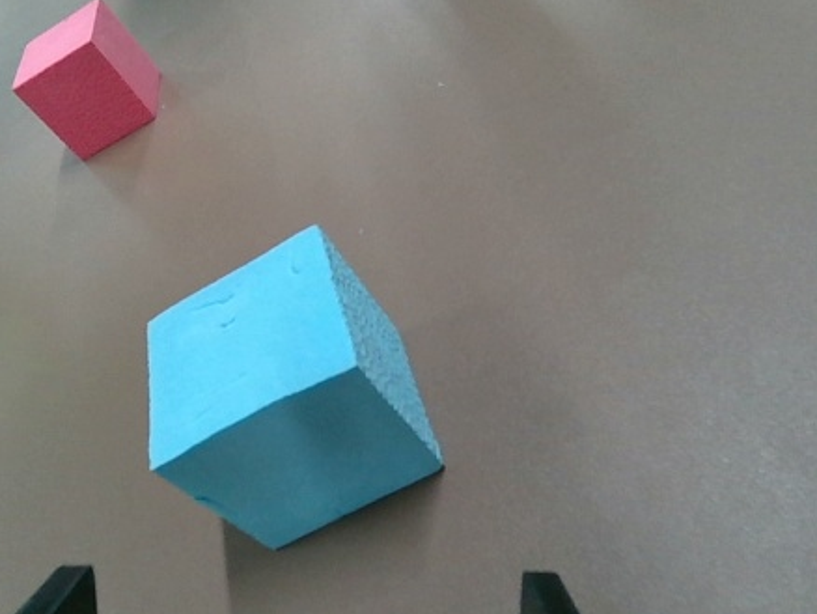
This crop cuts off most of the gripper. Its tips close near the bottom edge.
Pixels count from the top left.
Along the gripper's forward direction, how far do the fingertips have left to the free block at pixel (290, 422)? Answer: 2.9 cm.
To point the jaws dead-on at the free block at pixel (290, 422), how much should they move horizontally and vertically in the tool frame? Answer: Left 0.8 cm, up 3.1 cm.
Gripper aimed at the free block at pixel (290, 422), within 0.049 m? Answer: Yes.
